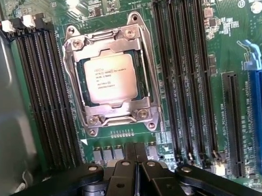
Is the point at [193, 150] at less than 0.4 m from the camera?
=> Yep.
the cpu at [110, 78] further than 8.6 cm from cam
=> Yep.
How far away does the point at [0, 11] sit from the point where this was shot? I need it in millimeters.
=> The point at [0, 11] sits about 179 mm away.
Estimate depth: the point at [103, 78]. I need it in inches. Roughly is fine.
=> I'd say 7 in.
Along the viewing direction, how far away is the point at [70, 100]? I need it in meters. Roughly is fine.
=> That's 0.19 m.
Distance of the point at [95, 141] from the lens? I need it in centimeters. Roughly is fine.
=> Approximately 20 cm.
